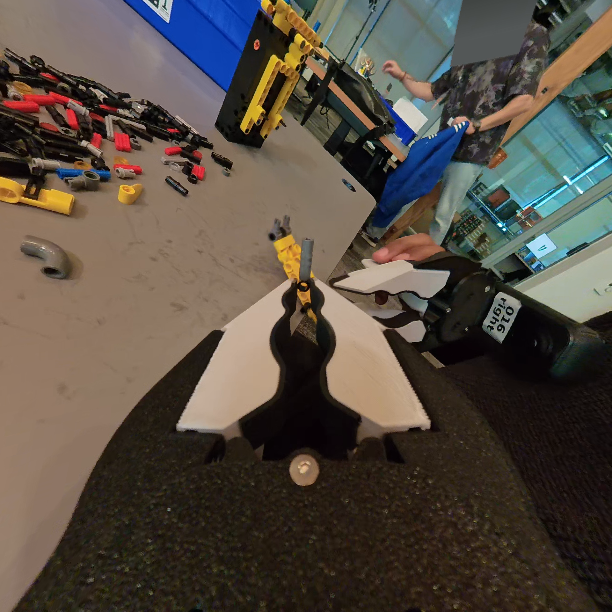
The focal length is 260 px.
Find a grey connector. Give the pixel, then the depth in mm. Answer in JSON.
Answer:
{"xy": [280, 228], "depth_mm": 227}

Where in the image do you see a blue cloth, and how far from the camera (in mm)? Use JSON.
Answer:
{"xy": [420, 165], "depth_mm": 1559}

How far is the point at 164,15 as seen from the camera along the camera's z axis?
32.8 cm

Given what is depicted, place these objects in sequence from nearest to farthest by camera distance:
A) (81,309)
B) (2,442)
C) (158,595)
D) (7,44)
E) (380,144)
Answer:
(158,595) → (2,442) → (81,309) → (7,44) → (380,144)

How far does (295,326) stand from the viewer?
7.24 inches

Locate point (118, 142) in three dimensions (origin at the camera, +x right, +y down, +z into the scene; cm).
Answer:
(-12.8, -11.2, 17.6)

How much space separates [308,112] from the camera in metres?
1.378

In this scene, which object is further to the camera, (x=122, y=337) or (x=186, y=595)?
(x=122, y=337)

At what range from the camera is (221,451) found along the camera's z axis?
0.200 feet

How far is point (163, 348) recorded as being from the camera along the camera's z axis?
0.122m

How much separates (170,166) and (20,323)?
6.03 inches

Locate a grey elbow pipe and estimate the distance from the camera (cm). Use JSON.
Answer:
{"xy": [46, 256], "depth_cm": 10.8}

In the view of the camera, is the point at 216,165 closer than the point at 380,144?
Yes

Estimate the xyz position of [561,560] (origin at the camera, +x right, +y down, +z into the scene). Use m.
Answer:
(0.123, 0.123, 0.124)

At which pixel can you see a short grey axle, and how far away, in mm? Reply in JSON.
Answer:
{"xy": [306, 258], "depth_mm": 144}

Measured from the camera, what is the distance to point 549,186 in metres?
4.589

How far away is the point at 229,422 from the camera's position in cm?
6.4

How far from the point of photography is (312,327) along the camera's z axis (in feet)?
0.674

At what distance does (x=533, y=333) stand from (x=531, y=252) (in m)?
5.442

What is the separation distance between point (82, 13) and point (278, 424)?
1.390 feet

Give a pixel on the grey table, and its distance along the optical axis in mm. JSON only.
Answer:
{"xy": [132, 314], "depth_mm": 122}

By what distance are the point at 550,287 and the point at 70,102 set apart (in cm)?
318.9
